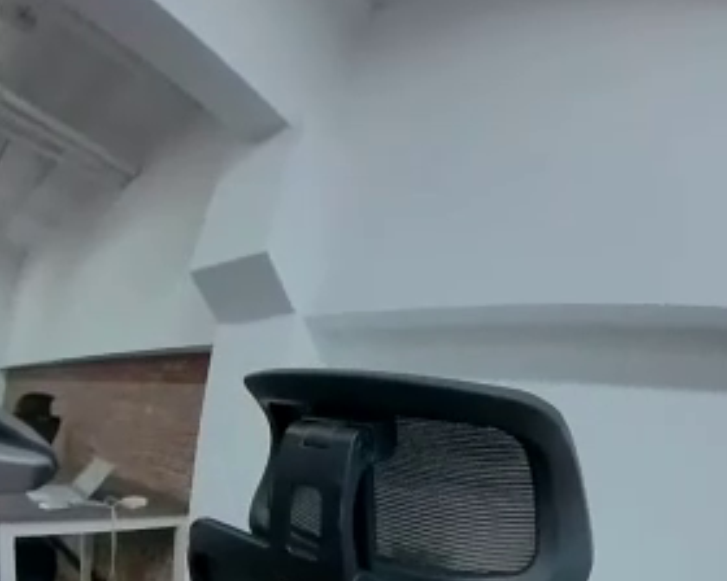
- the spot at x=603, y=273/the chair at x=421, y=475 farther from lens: The spot at x=603, y=273
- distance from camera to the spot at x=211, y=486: 125.5cm
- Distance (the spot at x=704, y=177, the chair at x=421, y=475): 108.1cm
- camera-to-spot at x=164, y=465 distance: 175.5cm
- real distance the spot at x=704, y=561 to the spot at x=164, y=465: 218.8cm
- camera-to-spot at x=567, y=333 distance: 97.0cm
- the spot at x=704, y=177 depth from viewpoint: 80.9cm
